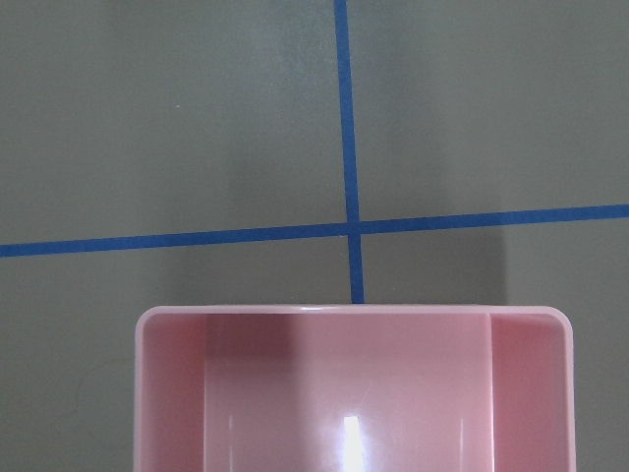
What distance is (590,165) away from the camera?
0.35 meters

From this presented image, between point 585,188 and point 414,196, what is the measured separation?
13.3 centimetres

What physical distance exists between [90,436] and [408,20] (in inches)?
16.70

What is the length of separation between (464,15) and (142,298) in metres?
0.35

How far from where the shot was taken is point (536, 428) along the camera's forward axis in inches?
11.13

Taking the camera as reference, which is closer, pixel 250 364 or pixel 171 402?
pixel 171 402

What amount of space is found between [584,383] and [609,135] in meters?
0.19

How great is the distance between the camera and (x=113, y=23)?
381 mm

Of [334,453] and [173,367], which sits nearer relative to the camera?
[173,367]

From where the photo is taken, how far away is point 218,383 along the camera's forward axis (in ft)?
1.18

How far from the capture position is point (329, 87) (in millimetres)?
369

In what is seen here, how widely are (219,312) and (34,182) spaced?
9.11 inches

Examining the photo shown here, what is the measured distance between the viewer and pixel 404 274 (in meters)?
0.36

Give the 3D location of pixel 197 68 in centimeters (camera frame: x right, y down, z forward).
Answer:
(-9.8, -13.7, 37.5)

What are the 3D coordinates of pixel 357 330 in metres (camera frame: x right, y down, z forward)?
(0.033, 0.076, 0.357)

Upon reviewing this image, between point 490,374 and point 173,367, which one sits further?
point 490,374

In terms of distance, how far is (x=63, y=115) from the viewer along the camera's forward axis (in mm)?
380

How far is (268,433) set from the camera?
1.171 ft

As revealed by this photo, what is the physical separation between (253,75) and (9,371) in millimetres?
316

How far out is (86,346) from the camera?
37.1 centimetres

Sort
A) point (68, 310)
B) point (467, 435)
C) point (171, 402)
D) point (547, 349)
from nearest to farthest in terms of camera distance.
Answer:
point (547, 349) < point (171, 402) < point (467, 435) < point (68, 310)

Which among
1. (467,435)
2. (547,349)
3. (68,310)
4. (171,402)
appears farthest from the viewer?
(68,310)

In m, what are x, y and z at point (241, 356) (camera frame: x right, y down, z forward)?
(-0.059, 0.097, 0.360)
